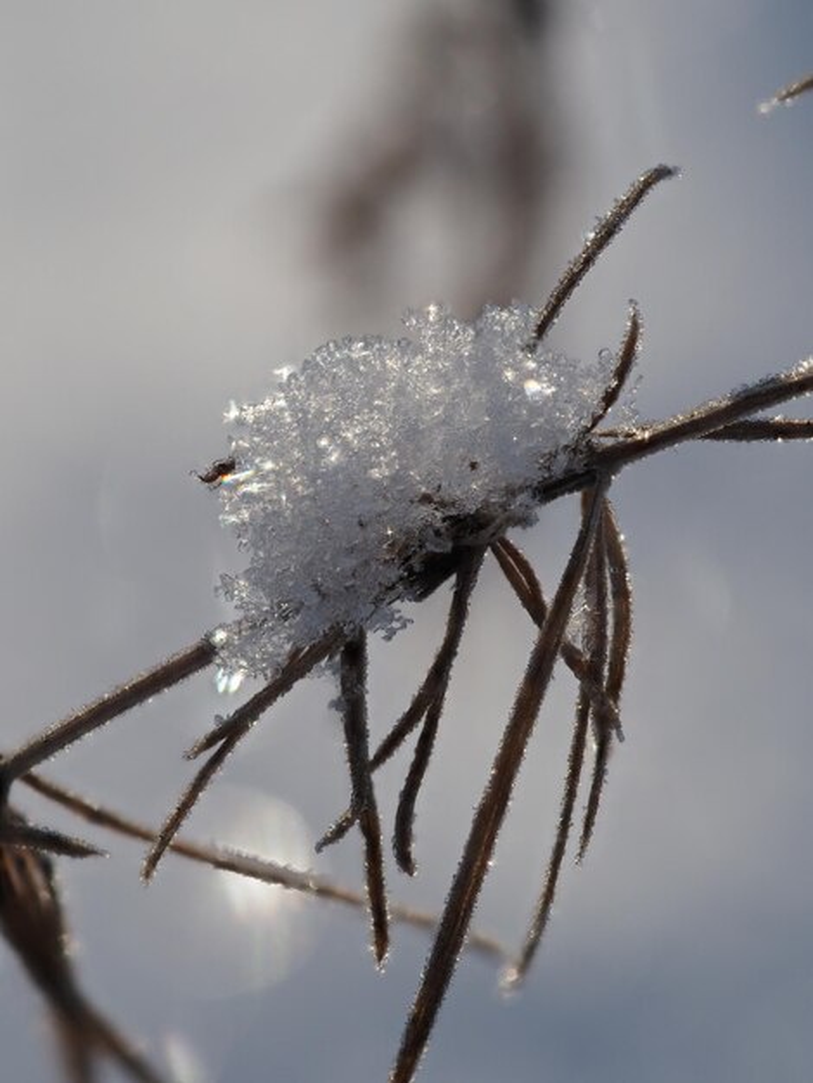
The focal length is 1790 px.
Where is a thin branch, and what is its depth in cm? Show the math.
Location: (573, 756)
Edges: (518, 985), (601, 525)
Apparent size = √((601 − 518)² + (985 − 525)²) = 467 px
Real size ≈ 1.8 cm
Depth = focal length × real size / apparent size = 1790 × 1.8 / 467 = 6.9 cm
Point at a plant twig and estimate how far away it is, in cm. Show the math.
Location: (246, 862)
Edges: (21, 779), (505, 952)
Apparent size = √((505 − 21)² + (952 − 779)²) = 514 px
Real size ≈ 2.0 cm
Depth = focal length × real size / apparent size = 1790 × 2.0 / 514 = 7.0 cm
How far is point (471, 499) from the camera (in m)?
0.061
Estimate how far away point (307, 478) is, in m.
0.065
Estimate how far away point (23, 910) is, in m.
0.069
